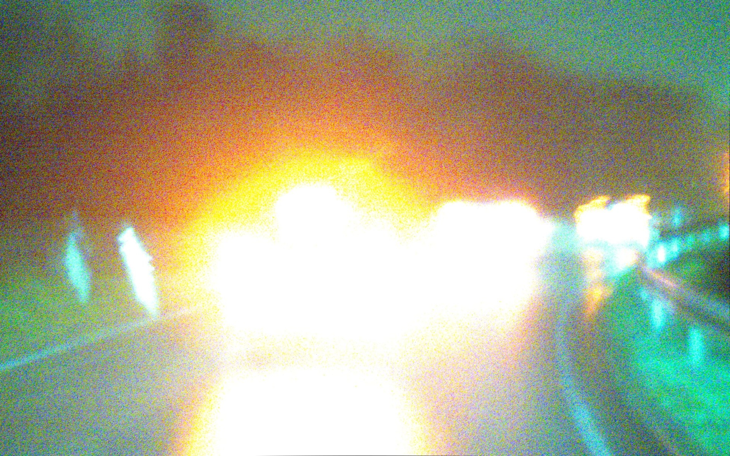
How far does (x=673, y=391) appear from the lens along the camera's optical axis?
395 inches

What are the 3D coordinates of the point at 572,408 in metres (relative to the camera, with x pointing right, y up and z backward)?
(1.54, -1.35, -9.56)

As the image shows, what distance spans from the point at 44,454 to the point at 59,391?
2564mm

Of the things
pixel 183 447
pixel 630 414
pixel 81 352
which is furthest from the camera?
pixel 81 352

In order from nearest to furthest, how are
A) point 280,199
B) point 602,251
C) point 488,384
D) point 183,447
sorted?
1. point 183,447
2. point 488,384
3. point 280,199
4. point 602,251

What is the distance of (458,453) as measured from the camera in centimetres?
796

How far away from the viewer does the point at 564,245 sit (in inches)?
1078

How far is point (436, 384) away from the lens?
35.4 feet

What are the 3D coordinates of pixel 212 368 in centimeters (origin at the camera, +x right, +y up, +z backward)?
(-136, -130, -1180)

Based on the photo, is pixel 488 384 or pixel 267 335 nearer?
pixel 488 384

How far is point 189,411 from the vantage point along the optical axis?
9369 millimetres

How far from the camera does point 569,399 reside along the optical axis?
10060 millimetres

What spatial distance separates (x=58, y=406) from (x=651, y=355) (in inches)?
218

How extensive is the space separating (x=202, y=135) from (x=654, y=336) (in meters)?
61.8

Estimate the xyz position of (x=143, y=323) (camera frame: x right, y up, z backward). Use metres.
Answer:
(-2.64, -1.20, -15.73)

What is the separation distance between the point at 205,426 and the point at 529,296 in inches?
760

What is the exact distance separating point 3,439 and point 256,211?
4.30 m

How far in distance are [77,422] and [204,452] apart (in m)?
1.51

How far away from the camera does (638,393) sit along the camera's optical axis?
10.1 meters

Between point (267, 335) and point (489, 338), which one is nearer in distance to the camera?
point (267, 335)

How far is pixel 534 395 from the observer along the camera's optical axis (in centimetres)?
1048

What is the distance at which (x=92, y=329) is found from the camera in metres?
15.3

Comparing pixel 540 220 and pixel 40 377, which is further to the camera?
pixel 540 220
